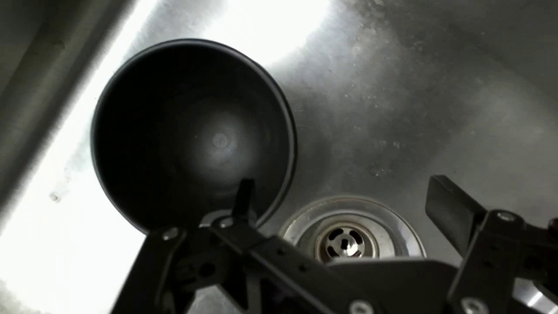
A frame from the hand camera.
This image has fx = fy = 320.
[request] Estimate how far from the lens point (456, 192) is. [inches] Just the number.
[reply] 5.4
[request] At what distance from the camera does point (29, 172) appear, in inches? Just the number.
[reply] 9.2
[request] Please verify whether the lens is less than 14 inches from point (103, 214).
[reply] Yep.
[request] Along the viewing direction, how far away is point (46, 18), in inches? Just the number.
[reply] 7.8
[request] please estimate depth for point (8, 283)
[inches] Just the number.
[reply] 9.7
